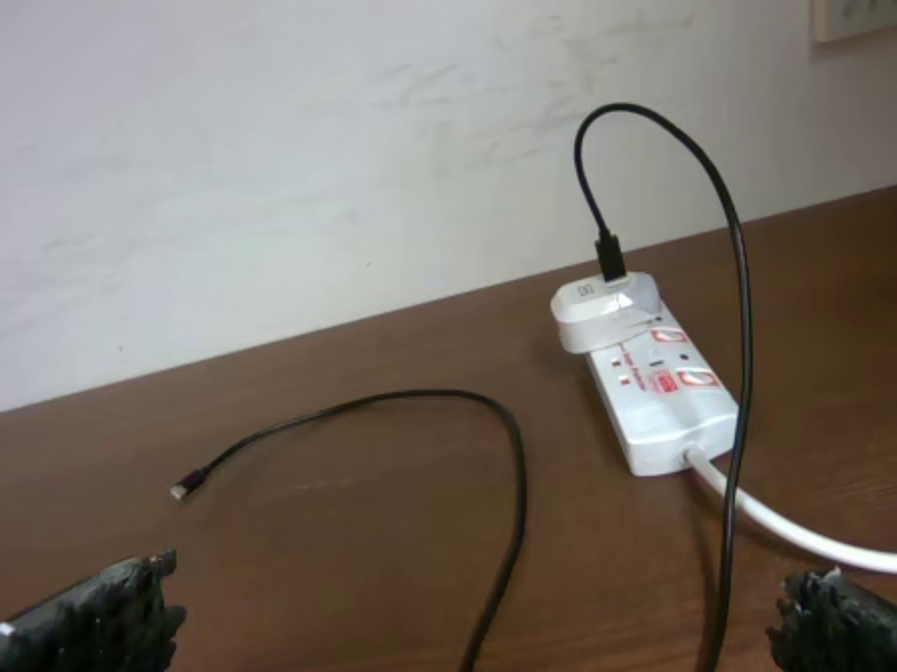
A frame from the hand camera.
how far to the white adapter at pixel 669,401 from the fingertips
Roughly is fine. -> approximately 0.29m
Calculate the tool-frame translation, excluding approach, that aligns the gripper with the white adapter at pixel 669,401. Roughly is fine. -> 0.10m to the right, 0.10m down
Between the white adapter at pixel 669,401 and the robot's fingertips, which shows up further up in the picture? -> the white adapter at pixel 669,401
